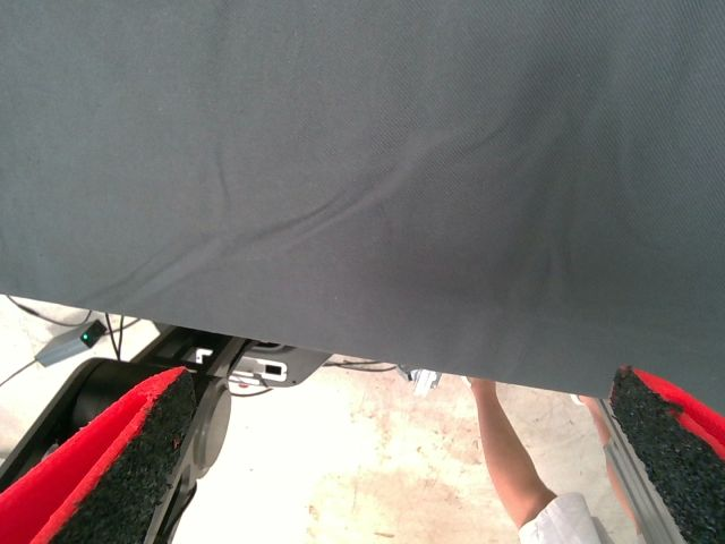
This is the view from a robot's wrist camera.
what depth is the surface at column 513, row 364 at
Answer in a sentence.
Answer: Looking through the camera, the surface at column 513, row 364 is about 9.8 inches away.
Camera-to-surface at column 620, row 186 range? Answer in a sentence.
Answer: From the viewpoint of this photo, the surface at column 620, row 186 is 7.6 inches away.
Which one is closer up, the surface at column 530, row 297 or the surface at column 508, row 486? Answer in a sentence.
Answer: Between the surface at column 530, row 297 and the surface at column 508, row 486, the one that comes first in depth is the surface at column 530, row 297.
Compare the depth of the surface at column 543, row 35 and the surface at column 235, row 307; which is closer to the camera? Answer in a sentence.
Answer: Between the surface at column 543, row 35 and the surface at column 235, row 307, the one more in the foreground is the surface at column 543, row 35.
